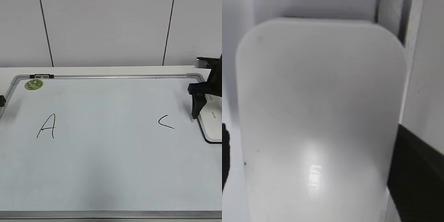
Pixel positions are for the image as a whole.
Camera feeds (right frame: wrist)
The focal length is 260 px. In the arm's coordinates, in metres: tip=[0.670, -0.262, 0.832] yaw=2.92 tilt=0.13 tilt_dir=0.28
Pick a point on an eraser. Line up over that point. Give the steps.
Eraser: pixel (319, 112)
Where the gripper would land: (305, 140)
Error right in the image ≈ 0.007 m
Error up in the image ≈ 0.025 m
Image right, in the arm's axes = (cos(yaw), sin(yaw)) = (cos(2.92), sin(2.92)) = (-0.976, 0.220)
Image up, in the arm's axes = (-sin(yaw), cos(yaw)) = (-0.220, -0.976)
Move = error right × image right + error up × image up = 0.007 × (-0.976, 0.220) + 0.025 × (-0.220, -0.976) = (-0.012, -0.023) m
Goal = tip + move = (0.670, -0.262) + (-0.012, -0.023) = (0.658, -0.285) m
Length of the move = √((-0.012)² + (-0.023)²) = 0.026 m
Already lined up (within 0.02 m)? 0.026 ≥ 0.02, so no
